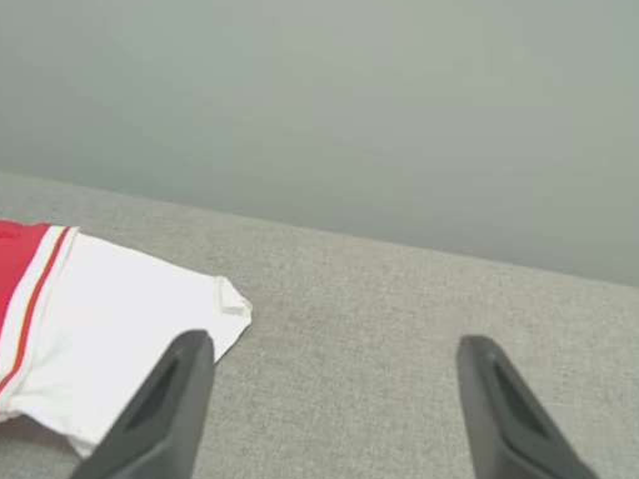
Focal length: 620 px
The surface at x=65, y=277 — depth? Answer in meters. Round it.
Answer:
about 0.33 m
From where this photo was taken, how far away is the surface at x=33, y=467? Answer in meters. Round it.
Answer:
about 0.24 m
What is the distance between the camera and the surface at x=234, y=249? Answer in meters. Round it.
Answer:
about 0.39 m
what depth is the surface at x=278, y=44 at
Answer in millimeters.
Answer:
about 545 mm
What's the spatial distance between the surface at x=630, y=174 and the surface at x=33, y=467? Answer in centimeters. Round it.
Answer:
about 51 cm
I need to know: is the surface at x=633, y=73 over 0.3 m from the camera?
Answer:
yep
